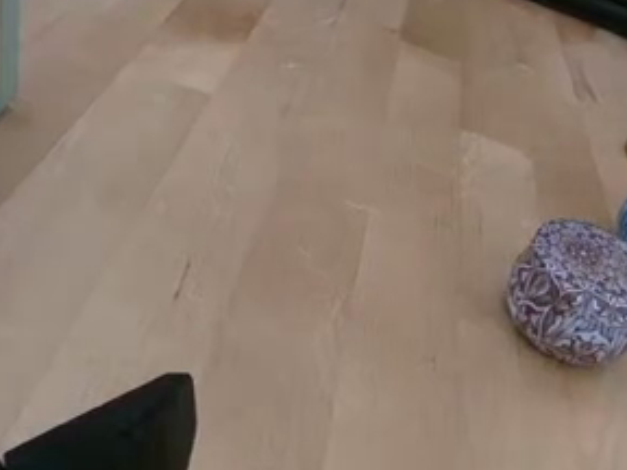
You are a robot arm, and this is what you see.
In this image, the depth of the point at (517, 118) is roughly 482 millimetres.
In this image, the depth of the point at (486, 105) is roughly 483 millimetres.
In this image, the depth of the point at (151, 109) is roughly 361 millimetres.
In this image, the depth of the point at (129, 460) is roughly 83 millimetres.
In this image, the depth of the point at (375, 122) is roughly 418 millimetres.
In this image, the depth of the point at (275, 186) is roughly 342 millimetres.
